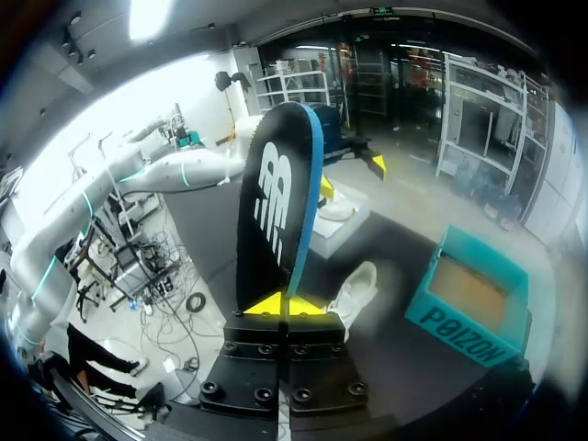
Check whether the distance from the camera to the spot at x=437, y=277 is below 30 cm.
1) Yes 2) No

2)

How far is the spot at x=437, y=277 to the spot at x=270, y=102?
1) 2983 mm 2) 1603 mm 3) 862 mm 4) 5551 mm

4)

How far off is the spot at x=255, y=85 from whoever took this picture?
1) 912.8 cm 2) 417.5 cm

2)

